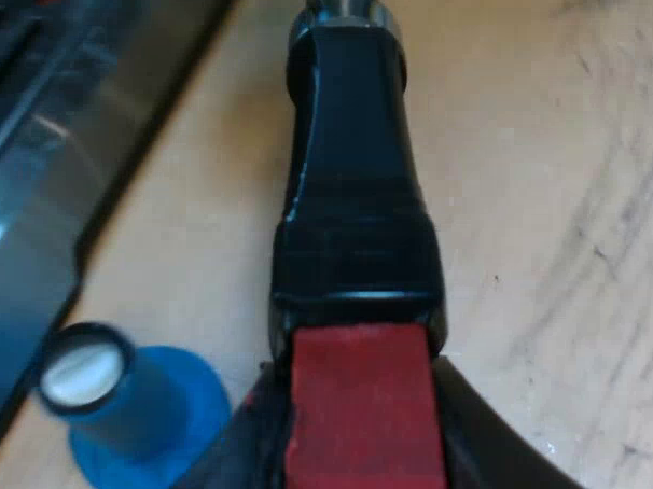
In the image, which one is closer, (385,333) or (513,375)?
(385,333)

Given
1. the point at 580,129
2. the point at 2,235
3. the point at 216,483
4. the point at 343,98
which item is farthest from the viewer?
the point at 580,129

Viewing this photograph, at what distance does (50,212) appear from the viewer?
0.210m

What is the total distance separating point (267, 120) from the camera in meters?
0.276

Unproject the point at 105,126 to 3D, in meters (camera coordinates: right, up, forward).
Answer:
(-0.075, 0.040, 0.225)

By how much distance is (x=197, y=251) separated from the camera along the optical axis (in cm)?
24.9

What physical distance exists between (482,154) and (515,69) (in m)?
0.047

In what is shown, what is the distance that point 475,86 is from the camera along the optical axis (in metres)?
0.280

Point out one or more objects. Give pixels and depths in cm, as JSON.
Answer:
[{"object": "blue tamper", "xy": [140, 420], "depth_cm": 17.2}, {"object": "metal holder", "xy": [350, 173], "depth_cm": 11.5}]

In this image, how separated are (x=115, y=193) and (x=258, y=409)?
6.94 inches

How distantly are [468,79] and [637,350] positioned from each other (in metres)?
0.130

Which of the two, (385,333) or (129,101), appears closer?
(385,333)

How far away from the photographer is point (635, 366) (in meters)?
0.223

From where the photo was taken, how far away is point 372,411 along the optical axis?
0.275 ft

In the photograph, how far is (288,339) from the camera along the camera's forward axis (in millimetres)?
96

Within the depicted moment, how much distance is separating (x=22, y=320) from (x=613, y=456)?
0.194 m

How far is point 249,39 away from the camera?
29.7cm

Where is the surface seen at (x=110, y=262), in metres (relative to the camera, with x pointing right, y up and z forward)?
(-0.081, -0.007, 0.248)
